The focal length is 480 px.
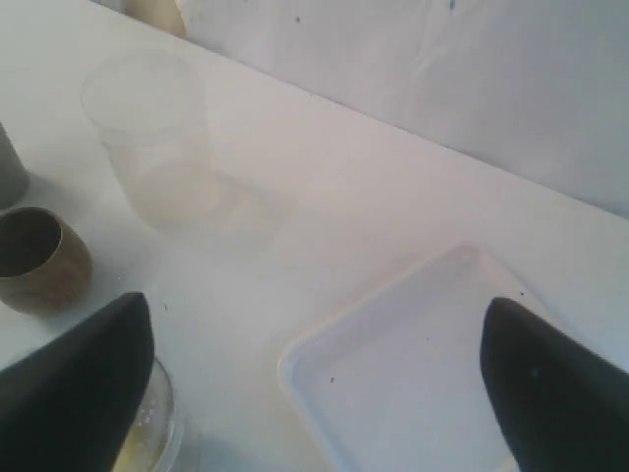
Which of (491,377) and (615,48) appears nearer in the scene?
(491,377)

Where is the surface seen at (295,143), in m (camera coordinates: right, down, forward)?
(-0.021, -0.081, 0.549)

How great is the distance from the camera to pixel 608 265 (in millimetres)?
475

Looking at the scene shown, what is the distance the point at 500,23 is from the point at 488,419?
41.4cm

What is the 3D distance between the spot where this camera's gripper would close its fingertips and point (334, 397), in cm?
29.6

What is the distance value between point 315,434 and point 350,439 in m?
0.03

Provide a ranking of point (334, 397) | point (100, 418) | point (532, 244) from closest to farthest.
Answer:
point (100, 418) → point (334, 397) → point (532, 244)

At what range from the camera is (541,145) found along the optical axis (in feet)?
1.65

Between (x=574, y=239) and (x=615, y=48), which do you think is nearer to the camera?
(x=615, y=48)

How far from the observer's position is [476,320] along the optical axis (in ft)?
0.35

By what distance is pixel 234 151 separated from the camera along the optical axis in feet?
1.76

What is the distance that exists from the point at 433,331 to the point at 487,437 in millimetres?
337

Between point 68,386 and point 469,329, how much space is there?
8.2 centimetres

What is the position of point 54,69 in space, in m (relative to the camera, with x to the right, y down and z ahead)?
(-0.320, -0.179, 0.604)

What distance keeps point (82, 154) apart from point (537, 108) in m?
0.47

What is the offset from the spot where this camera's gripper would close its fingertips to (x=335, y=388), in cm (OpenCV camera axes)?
(1.7, 10.8, 27.7)

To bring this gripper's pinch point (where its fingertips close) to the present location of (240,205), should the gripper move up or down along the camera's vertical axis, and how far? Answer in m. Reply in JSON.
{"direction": "up", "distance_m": 0.044}

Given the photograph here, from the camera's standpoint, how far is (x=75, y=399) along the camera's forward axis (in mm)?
75

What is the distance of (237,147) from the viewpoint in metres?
0.54

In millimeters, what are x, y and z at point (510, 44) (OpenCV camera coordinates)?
(178, -154, 443)

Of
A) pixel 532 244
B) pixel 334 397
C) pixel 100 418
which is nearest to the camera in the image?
pixel 100 418

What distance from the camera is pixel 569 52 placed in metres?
0.42

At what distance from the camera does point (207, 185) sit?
0.49 metres

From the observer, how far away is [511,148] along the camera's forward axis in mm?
524

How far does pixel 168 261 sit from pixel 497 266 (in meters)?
0.31

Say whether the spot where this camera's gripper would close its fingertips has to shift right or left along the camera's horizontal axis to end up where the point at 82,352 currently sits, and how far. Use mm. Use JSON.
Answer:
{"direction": "left", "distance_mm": 42}

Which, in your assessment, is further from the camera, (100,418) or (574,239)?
(574,239)
